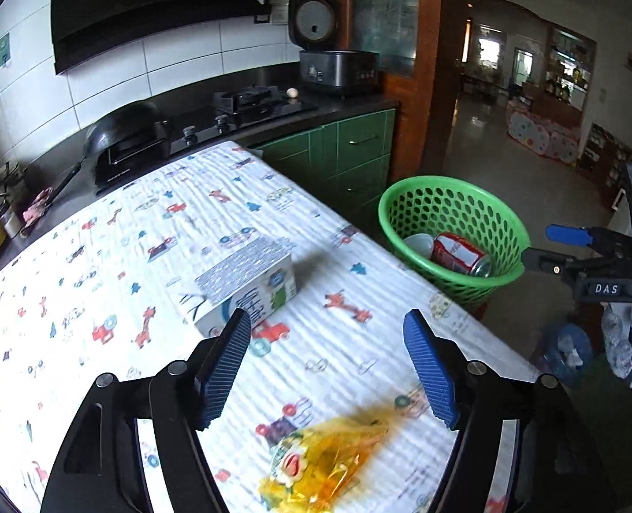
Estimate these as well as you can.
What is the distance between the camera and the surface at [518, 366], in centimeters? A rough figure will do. The depth is 21 cm.
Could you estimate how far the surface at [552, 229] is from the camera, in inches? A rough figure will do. Roughly 9 in.
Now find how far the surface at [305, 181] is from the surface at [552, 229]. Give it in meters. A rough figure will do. It's about 0.78 m.
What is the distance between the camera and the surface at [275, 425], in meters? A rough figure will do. Around 0.19 m.
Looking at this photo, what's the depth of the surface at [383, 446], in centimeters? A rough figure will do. Looks like 18 cm.
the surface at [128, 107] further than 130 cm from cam No
